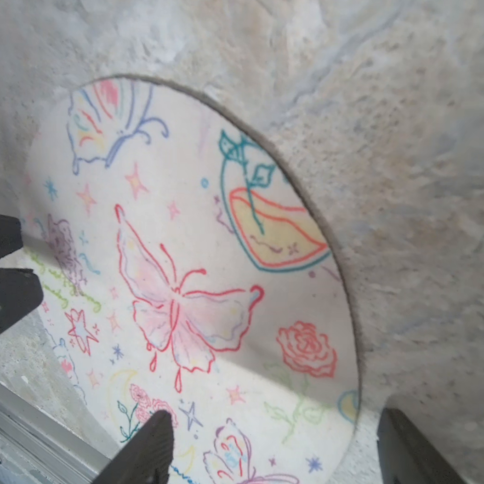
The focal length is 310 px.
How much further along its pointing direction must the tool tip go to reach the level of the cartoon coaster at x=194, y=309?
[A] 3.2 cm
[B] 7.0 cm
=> A
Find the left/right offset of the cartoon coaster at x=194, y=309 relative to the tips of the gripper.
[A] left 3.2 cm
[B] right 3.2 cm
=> A
